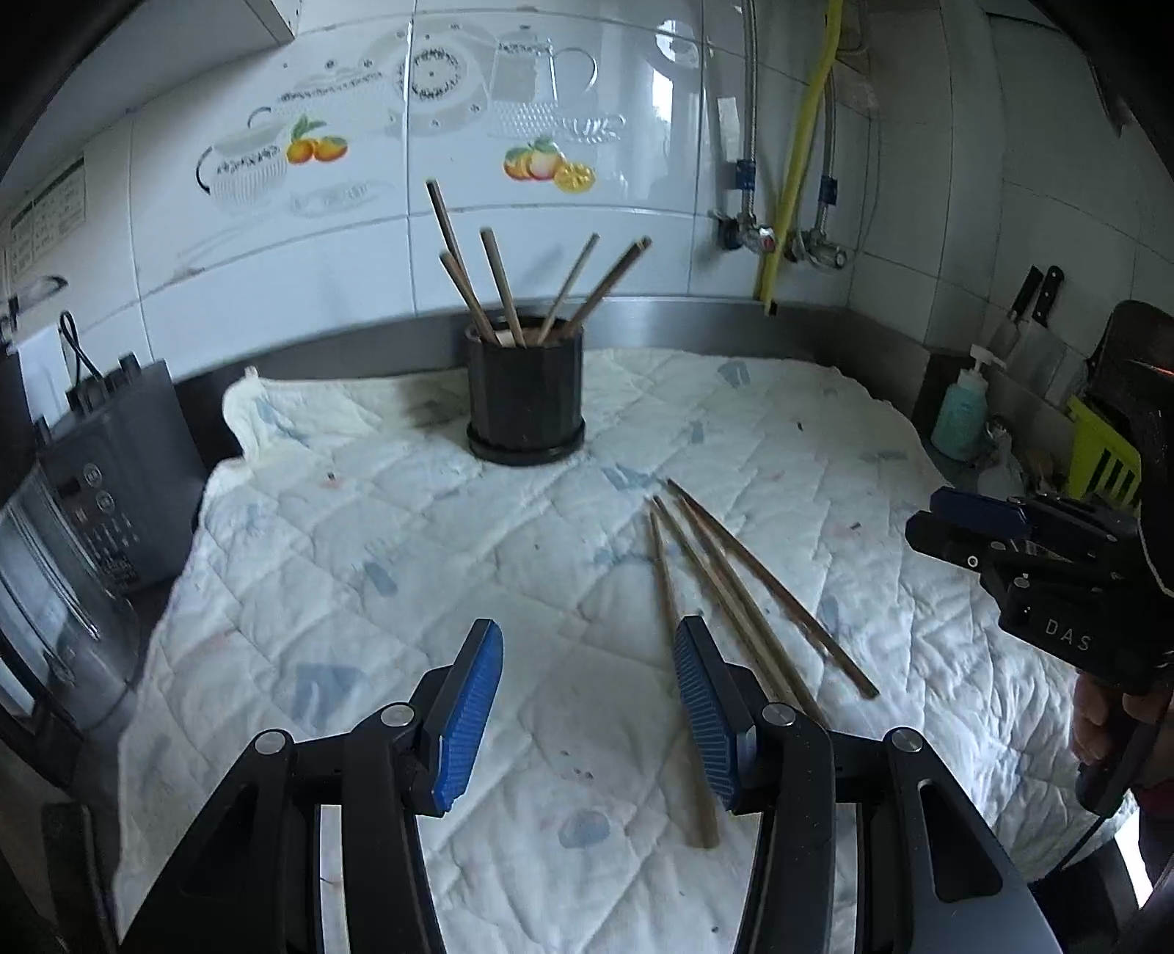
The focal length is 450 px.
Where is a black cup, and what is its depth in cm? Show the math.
Position in the image: (523, 392)
Edges: (469, 395), (581, 392)
Span in the image = sqrt((581 - 469)**2 + (395 - 392)**2) = 112 px
True span ~ 9.8 cm
Depth = focal length * true span / span in the image = 450 * 9.8 / 112 = 39.4 cm
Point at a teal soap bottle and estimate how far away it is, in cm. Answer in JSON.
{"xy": [955, 435], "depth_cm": 46.1}
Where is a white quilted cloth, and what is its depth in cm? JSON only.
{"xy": [348, 555], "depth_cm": 29.6}
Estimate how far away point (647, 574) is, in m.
0.295
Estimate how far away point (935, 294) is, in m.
0.451
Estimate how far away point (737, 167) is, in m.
0.410
